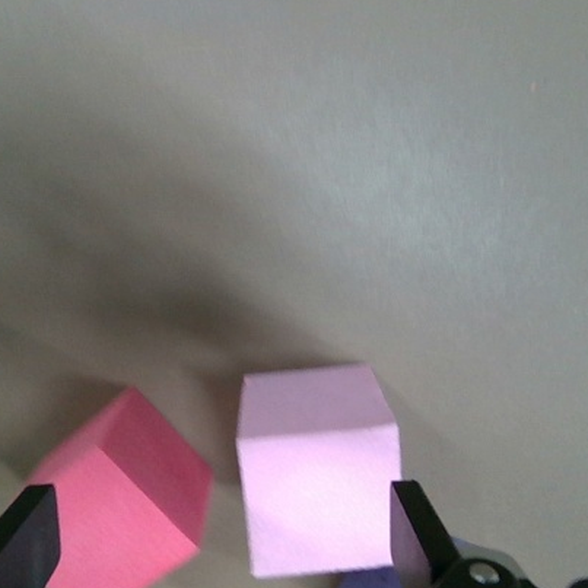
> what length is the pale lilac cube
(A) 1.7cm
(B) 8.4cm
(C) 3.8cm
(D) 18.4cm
(B)
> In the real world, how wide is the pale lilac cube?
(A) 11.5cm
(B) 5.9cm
(B)
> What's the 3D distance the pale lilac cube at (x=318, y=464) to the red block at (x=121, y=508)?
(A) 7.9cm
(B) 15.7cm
(A)
